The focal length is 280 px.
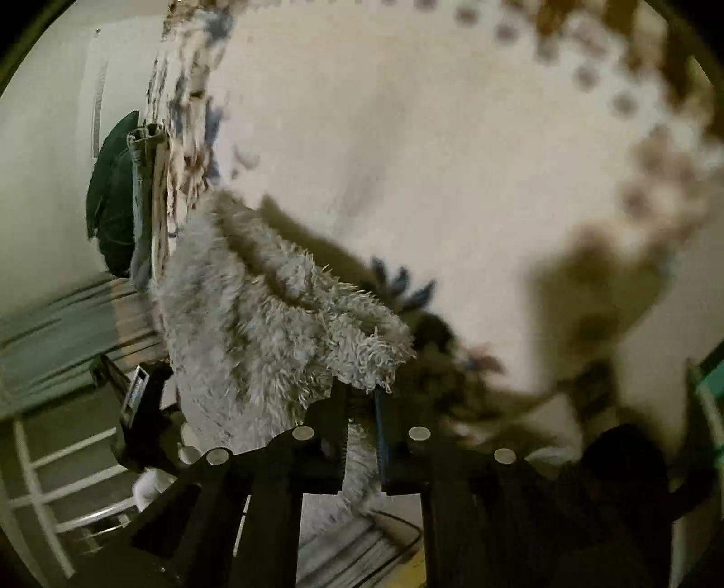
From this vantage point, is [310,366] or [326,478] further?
[310,366]

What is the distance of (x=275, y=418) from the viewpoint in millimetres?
121

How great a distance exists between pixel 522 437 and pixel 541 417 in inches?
0.52

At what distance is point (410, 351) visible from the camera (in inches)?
4.22

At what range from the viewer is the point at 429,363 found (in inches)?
4.46

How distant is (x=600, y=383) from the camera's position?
6.6cm

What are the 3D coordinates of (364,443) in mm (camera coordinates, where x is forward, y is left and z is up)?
(108, 1, -60)

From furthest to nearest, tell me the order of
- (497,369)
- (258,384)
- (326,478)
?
(258,384) > (497,369) > (326,478)

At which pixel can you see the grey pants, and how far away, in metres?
[271,326], 0.126 metres

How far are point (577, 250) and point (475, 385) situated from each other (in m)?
0.063

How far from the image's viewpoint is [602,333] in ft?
0.208

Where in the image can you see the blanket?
[452,158]

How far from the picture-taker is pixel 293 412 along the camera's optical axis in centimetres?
11.8

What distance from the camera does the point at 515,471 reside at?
0.061 metres

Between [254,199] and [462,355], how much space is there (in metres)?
0.159

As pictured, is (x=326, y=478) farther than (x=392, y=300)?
No

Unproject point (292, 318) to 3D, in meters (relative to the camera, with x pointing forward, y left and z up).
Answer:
(0.122, 0.033, -0.008)

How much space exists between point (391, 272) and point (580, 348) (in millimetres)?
77

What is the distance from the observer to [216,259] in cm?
14.6
